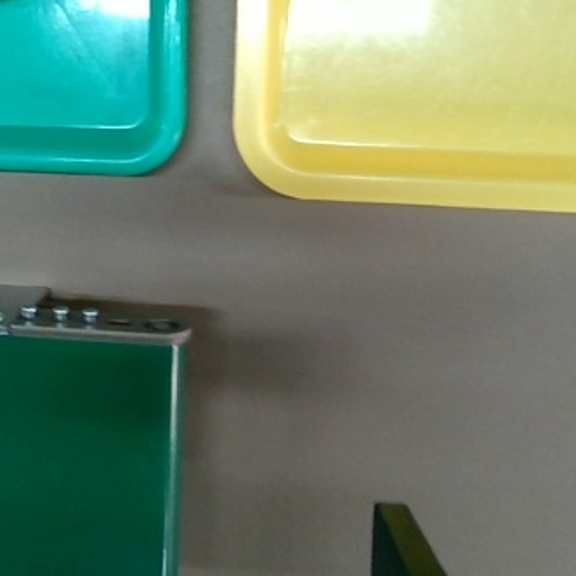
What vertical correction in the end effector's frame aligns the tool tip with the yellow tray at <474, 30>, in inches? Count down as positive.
-6
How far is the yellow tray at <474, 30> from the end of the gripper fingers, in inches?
11
